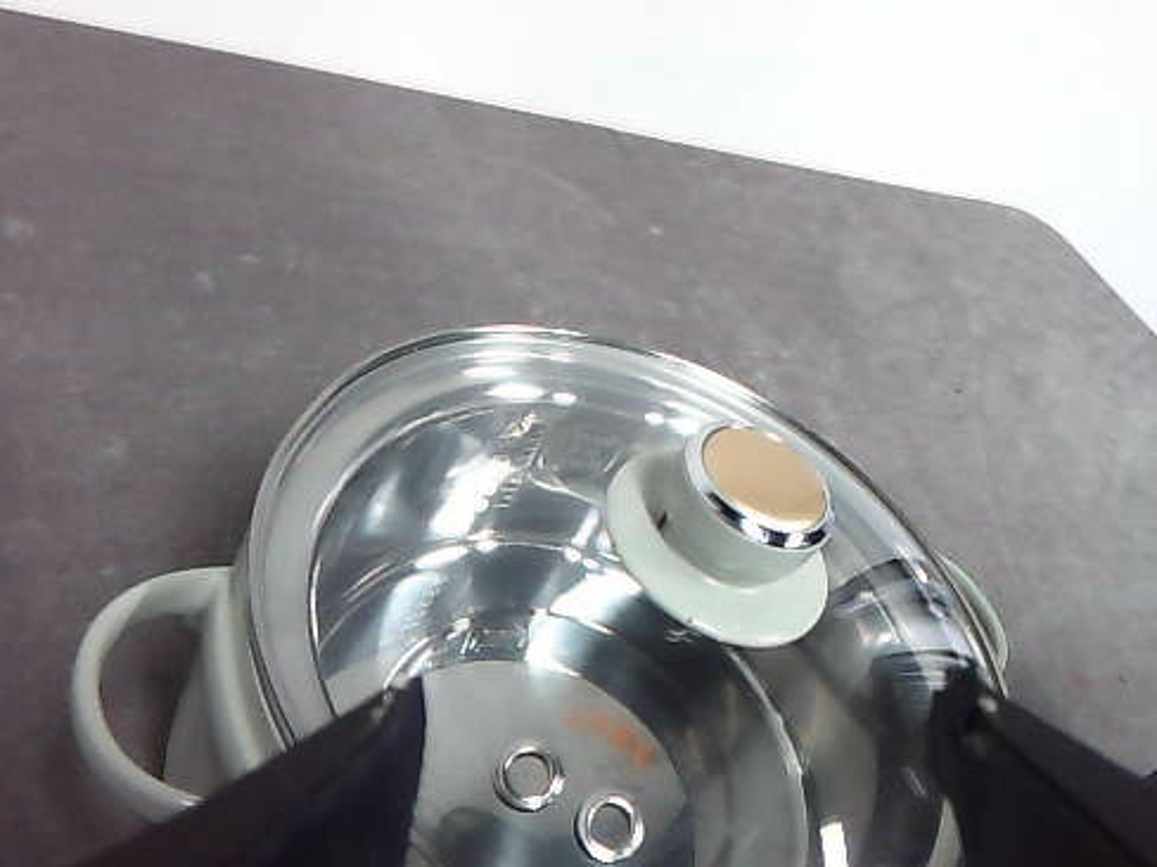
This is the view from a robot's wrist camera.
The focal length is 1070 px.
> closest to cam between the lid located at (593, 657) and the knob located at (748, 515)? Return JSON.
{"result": "knob"}
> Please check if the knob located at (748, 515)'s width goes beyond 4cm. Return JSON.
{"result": true}
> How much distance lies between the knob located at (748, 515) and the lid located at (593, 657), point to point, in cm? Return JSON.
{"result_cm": 15.2}
